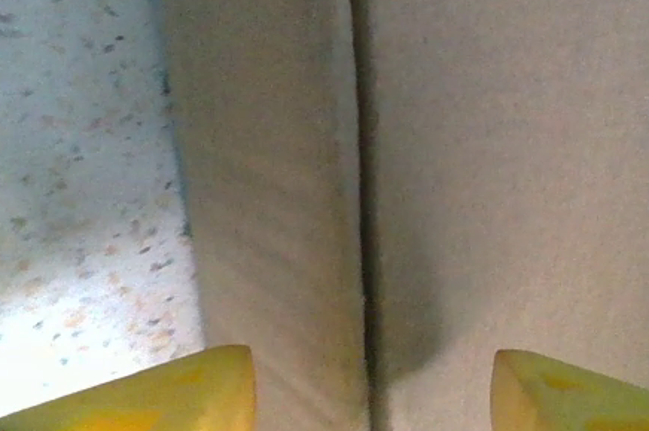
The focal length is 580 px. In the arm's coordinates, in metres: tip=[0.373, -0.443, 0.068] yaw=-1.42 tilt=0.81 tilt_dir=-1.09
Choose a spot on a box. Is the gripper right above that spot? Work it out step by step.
Box: at (558, 109)
Where the gripper would land: (372, 379)
Error right in the image ≈ 0.045 m
Error up in the image ≈ 0.040 m
Image right, in the arm's axes = (cos(yaw), sin(yaw)) = (cos(-1.42), sin(-1.42)) = (0.150, -0.989)
Image up, in the arm's axes = (-sin(yaw), cos(yaw)) = (0.989, 0.150)
Move = error right × image right + error up × image up = 0.045 × (0.150, -0.989) + 0.040 × (0.989, 0.150) = (0.046, -0.039) m
New position = tip + move = (0.373, -0.443) + (0.046, -0.039) = (0.419, -0.482) m
Distance to move = √(0.046² + (-0.039)²) = 0.060 m
Lined up (within 0.02 m)? 0.060 ≥ 0.02, so no
